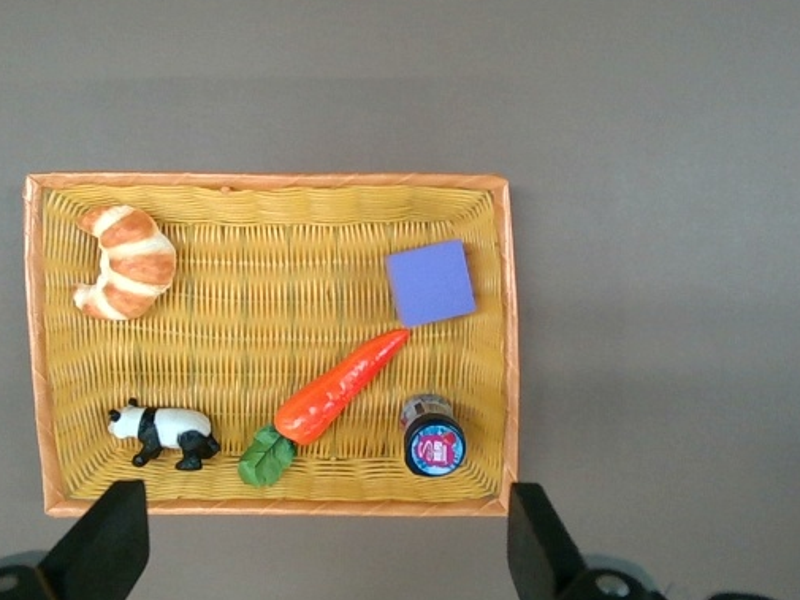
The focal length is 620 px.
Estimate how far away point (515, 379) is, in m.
0.500
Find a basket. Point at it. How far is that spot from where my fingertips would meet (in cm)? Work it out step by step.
Where the fingertips would meet: pixel (327, 518), depth: about 16.4 cm
Basket: pixel (278, 292), depth: about 55.8 cm
Forward = object depth - fingertip depth = 55.8 - 16.4 = 39.4 cm
Right of the fingertips: about -7.0 cm
Down from the fingertips: about -5.8 cm
Total distance = sqrt(forward^2 + right^2 + down^2) = sqrt(39.4^2 + (-7.0)^2 + (-5.8)^2) = 40.4 cm
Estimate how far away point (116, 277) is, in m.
0.512
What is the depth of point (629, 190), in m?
0.563
